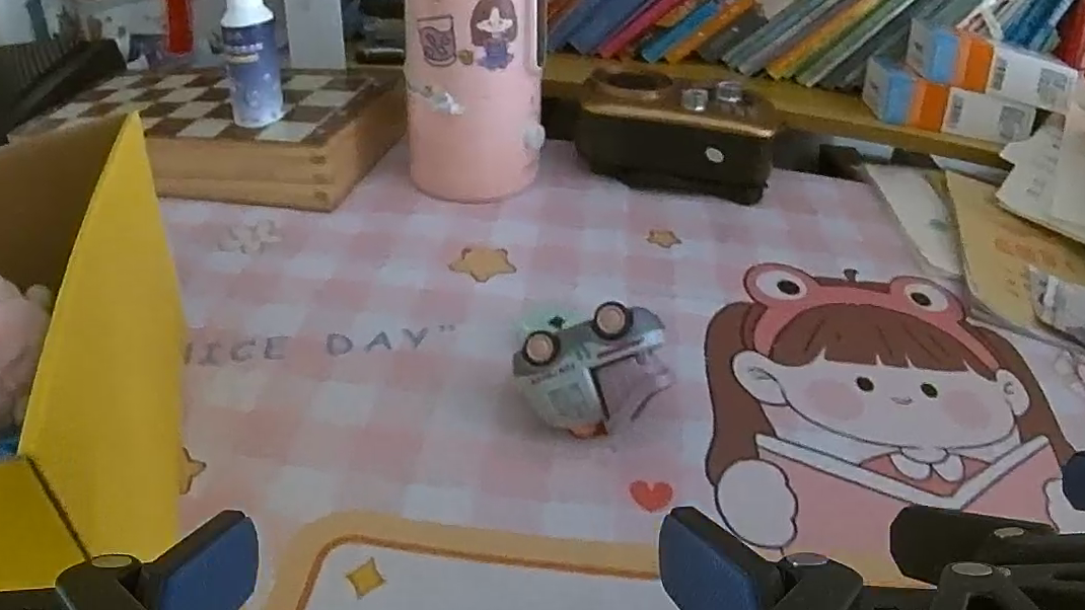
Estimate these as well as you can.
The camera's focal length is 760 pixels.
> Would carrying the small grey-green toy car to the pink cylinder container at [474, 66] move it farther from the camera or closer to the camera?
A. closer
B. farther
B
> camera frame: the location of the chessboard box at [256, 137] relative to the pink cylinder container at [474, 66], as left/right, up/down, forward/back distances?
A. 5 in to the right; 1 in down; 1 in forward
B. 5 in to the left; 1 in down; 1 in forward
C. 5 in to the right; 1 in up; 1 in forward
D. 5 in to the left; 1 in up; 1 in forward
B
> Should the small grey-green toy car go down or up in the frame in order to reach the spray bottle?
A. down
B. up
B
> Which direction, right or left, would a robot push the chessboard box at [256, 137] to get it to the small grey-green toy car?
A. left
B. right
B
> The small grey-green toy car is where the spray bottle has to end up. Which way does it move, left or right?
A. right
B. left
A
